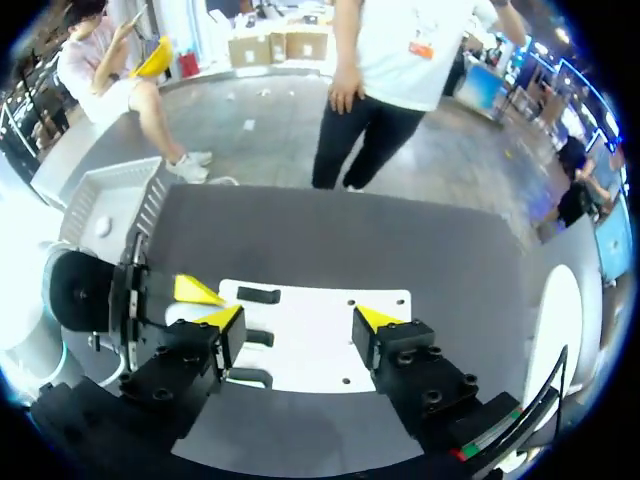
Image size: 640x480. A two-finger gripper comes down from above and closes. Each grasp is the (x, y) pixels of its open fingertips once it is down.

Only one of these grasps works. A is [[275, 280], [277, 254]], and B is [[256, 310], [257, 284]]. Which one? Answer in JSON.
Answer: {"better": "B", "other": "misses"}

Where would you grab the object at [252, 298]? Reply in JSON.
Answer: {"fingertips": [[259, 311], [263, 284]]}

